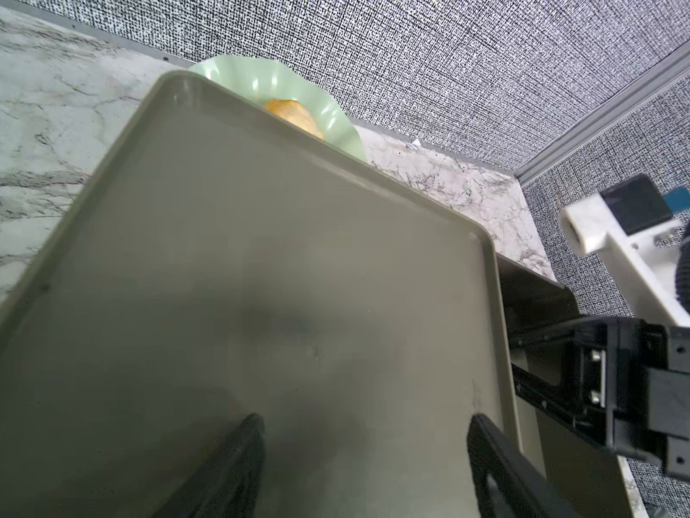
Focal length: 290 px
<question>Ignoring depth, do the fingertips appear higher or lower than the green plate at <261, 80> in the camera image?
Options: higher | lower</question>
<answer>lower</answer>
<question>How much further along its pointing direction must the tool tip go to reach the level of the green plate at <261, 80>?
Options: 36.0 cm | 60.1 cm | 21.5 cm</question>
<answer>36.0 cm</answer>
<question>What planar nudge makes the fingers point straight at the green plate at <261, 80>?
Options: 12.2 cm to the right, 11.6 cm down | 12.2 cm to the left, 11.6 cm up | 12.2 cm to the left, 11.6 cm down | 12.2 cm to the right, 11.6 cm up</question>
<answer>12.2 cm to the left, 11.6 cm up</answer>
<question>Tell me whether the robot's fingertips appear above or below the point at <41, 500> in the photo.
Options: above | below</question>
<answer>above</answer>
